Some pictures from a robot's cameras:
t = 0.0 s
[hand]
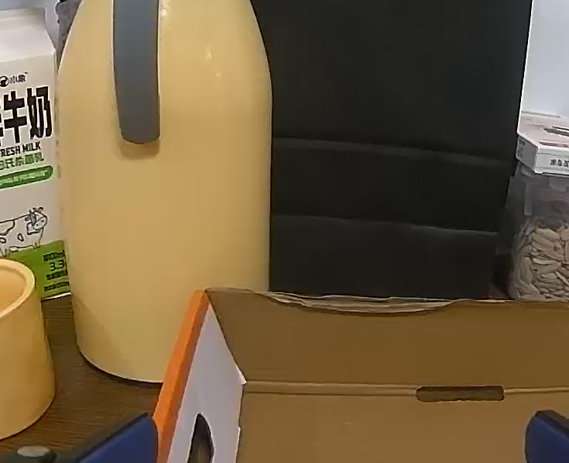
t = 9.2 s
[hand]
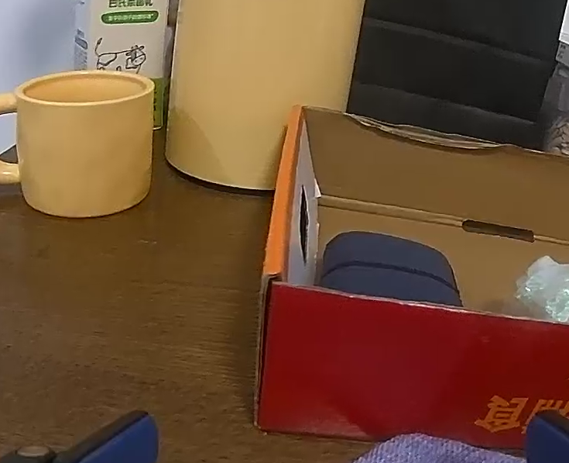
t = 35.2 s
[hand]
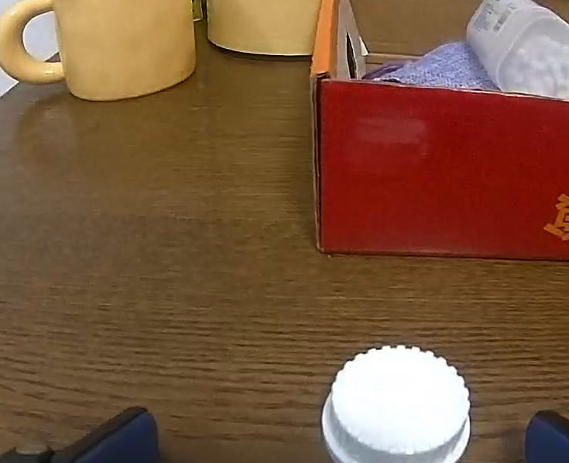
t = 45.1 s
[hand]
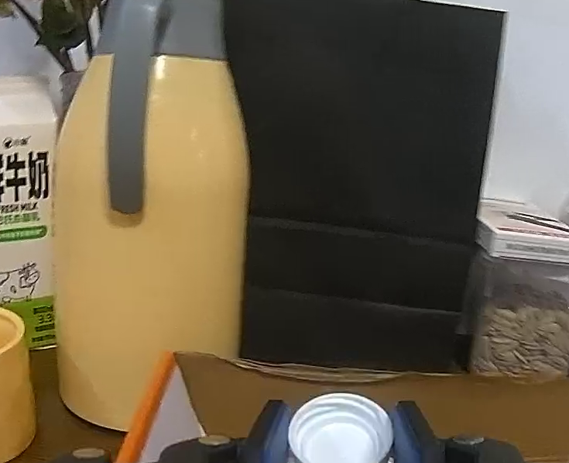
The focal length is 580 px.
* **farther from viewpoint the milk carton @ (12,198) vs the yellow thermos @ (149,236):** milk carton
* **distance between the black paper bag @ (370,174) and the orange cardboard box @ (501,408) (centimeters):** 22
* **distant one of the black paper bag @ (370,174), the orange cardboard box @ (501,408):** black paper bag
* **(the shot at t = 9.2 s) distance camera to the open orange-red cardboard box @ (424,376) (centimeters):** 20
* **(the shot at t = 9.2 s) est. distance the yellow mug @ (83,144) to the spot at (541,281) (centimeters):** 27
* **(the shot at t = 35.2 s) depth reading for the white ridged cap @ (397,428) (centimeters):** 14
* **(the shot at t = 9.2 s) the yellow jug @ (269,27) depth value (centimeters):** 37
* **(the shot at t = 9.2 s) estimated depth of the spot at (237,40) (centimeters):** 38
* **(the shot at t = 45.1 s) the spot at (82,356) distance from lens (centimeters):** 37
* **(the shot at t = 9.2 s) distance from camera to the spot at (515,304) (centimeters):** 27
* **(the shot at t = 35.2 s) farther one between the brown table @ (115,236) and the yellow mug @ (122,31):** yellow mug
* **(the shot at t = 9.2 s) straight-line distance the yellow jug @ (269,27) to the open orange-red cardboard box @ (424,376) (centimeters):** 26
